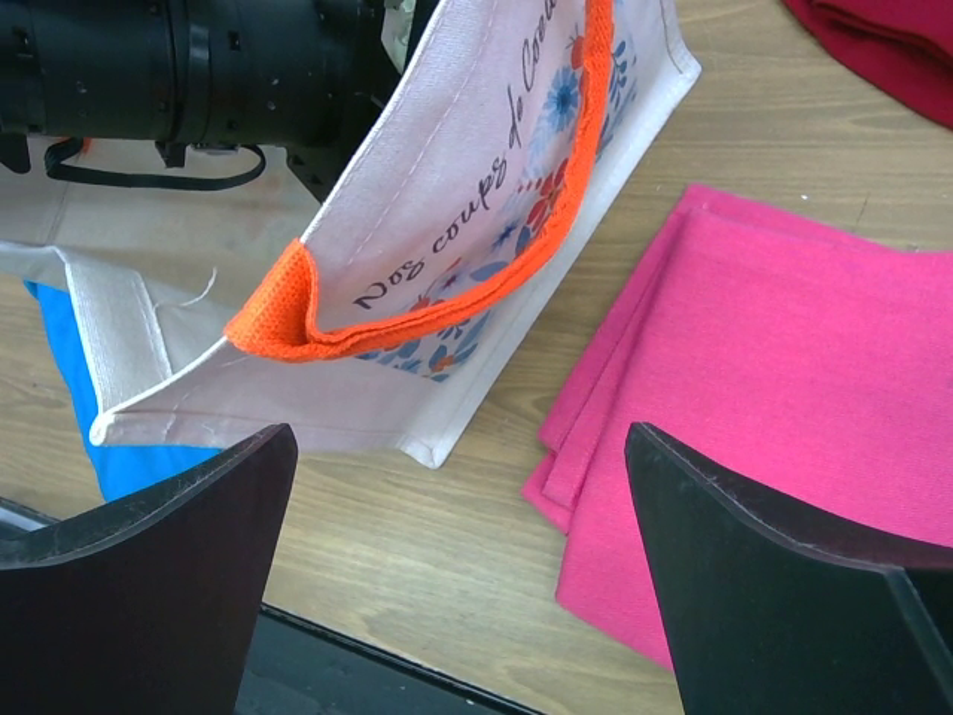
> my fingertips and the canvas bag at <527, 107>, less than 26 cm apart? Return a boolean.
true
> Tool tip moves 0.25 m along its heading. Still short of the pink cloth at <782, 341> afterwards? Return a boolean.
false
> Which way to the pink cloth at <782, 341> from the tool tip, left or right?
right
